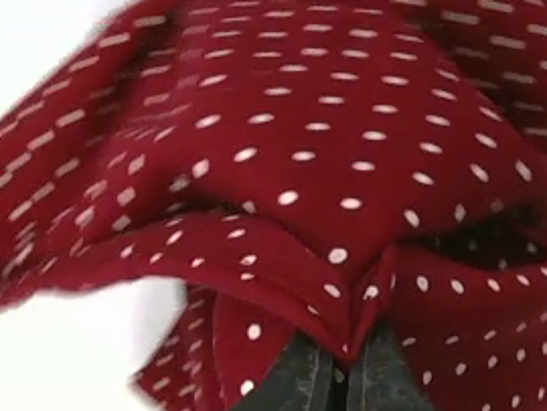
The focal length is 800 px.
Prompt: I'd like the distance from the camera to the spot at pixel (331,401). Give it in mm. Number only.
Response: 101

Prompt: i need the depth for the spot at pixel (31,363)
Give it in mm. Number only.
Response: 430

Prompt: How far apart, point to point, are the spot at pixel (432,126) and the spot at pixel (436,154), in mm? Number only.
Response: 8

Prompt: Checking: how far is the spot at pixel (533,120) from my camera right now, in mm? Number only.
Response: 260

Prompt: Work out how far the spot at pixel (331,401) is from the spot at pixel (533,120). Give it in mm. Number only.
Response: 187

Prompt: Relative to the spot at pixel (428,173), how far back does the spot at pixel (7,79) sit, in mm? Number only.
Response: 279

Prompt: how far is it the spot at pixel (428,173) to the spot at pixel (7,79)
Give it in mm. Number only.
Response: 331

